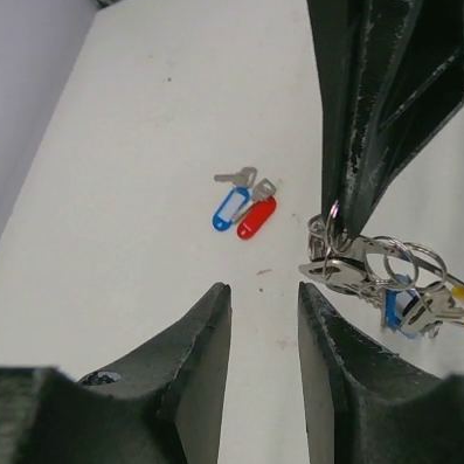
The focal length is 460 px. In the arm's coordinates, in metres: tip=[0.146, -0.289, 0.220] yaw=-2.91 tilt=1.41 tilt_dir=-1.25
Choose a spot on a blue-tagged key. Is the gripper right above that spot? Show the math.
Blue-tagged key: at (237, 198)
Going straight down, the gripper lands at: (417, 395)
Gap right in the picture ≈ -0.143 m
Gap up in the picture ≈ 0.195 m
Picture right, in the arm's axes = (cos(yaw), sin(yaw)) = (cos(-2.91), sin(-2.91)) = (-0.973, -0.230)
Picture up, in the arm's axes = (-sin(yaw), cos(yaw)) = (0.230, -0.973)
Move = gap right · picture right + gap up · picture up = -0.143 · (-0.973, -0.230) + 0.195 · (0.230, -0.973) = (0.184, -0.157) m
Goal = tip + move = (0.146, -0.289) + (0.184, -0.157) = (0.330, -0.446) m
Distance to move = √(0.184² + (-0.157)²) = 0.242 m
Lined up (within 0.02 m)? 0.242 ≥ 0.02, so no
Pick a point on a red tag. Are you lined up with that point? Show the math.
Red tag: at (258, 214)
Going straight down, the gripper lands at: (417, 395)
Gap right in the picture ≈ -0.119 m
Gap up in the picture ≈ 0.170 m
Picture right, in the arm's axes = (cos(yaw), sin(yaw)) = (cos(-2.91), sin(-2.91)) = (-0.973, -0.230)
Picture up, in the arm's axes = (-sin(yaw), cos(yaw)) = (0.230, -0.973)
Move = gap right · picture right + gap up · picture up = -0.119 · (-0.973, -0.230) + 0.170 · (0.230, -0.973) = (0.155, -0.138) m
Goal = tip + move = (0.146, -0.289) + (0.155, -0.138) = (0.301, -0.427) m
Distance to move = √(0.155² + (-0.138)²) = 0.208 m
Lined up (within 0.02 m)? 0.208 ≥ 0.02, so no
